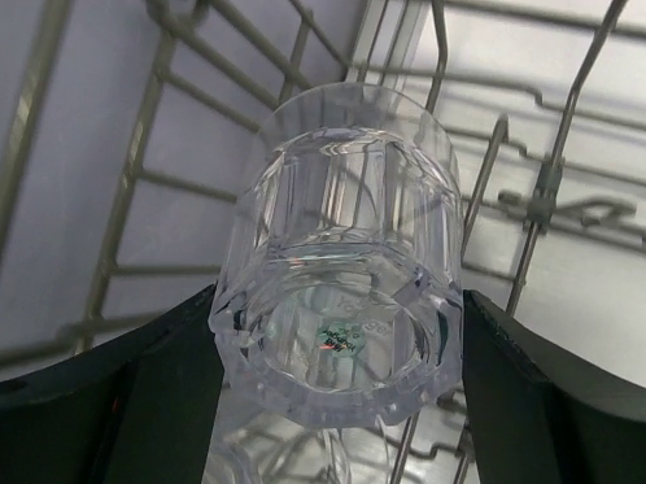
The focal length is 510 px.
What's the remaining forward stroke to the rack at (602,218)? About 8.7cm
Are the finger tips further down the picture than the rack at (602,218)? Yes
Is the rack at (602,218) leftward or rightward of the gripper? Right
